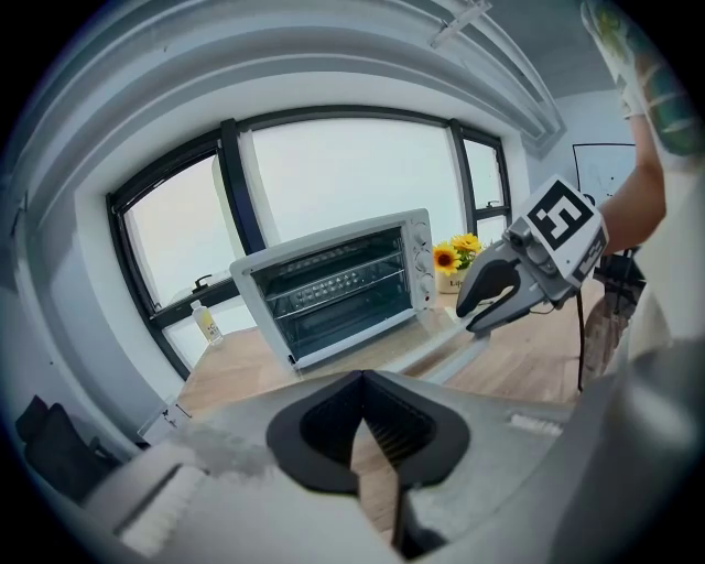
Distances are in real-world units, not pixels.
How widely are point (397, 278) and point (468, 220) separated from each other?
1.424 m

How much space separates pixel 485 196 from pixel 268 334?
210.3cm

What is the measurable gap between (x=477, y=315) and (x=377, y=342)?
0.256 m

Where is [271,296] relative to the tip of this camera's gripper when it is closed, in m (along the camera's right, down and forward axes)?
(-0.170, -0.028, 0.191)

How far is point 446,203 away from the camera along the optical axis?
1.242 meters

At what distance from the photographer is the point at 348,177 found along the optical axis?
946mm

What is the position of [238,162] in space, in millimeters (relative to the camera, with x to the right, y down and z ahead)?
(-614, -638, 649)

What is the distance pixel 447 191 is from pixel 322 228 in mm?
1120

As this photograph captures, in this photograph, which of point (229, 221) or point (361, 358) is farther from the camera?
point (229, 221)

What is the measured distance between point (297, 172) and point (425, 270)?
3.050 ft

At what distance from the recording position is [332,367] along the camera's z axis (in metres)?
0.350

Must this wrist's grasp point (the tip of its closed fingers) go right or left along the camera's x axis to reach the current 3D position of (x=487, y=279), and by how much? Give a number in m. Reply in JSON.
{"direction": "right", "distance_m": 0.168}

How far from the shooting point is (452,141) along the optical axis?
3.506ft

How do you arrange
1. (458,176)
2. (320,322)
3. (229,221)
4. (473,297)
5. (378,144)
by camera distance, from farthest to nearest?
(458,176), (378,144), (229,221), (320,322), (473,297)

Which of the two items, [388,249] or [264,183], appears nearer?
[388,249]

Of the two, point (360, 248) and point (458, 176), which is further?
point (458, 176)

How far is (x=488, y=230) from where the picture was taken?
1.462m

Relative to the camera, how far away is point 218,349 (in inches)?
20.58

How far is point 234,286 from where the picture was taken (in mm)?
844

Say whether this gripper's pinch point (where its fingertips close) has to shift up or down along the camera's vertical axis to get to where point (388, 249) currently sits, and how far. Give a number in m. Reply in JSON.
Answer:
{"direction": "up", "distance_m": 0.141}

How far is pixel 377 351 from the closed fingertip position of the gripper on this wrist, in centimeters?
27.4

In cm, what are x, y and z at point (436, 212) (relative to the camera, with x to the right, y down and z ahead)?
(66.7, -59.2, 122.8)

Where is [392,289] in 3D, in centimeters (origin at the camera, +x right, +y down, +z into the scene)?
(10.9, 1.6, 48.3)

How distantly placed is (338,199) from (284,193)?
1.076 feet

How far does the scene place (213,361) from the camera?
0.451m

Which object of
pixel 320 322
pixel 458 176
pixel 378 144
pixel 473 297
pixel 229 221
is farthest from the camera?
pixel 458 176

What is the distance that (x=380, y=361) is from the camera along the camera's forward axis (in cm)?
33.2
